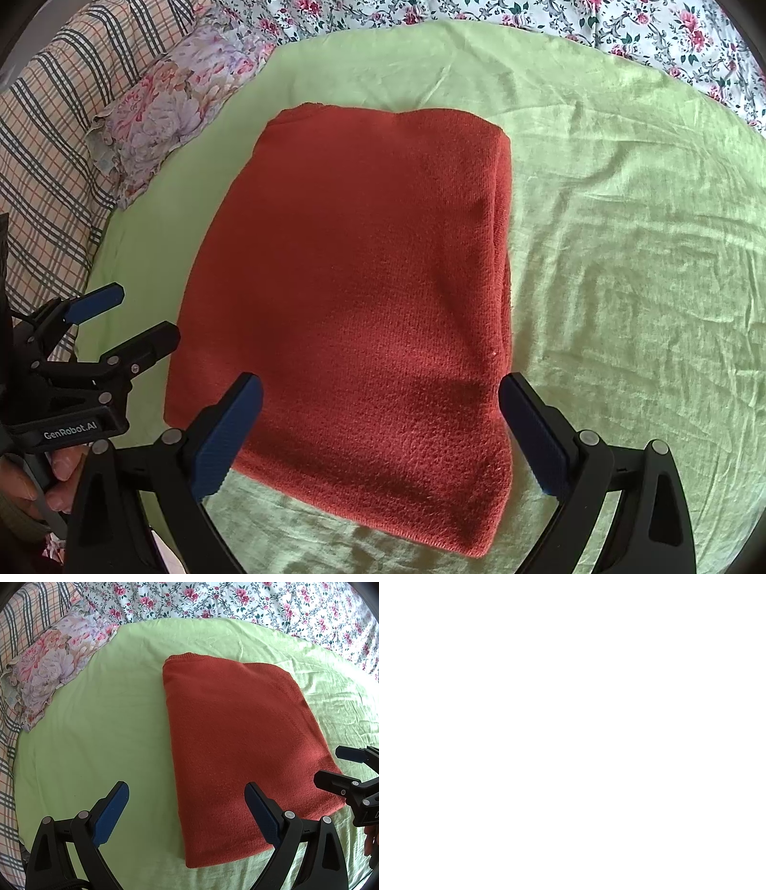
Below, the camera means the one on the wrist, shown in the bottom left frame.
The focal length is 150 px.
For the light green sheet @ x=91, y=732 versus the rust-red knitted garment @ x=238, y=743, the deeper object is the light green sheet.
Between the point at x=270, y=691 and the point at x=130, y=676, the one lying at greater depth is the point at x=130, y=676.
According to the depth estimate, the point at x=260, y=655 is 282 millimetres from the camera.
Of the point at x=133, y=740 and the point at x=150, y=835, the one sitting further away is the point at x=133, y=740.
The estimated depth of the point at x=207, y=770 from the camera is 147 millimetres.
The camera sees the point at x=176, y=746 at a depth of 161 millimetres.
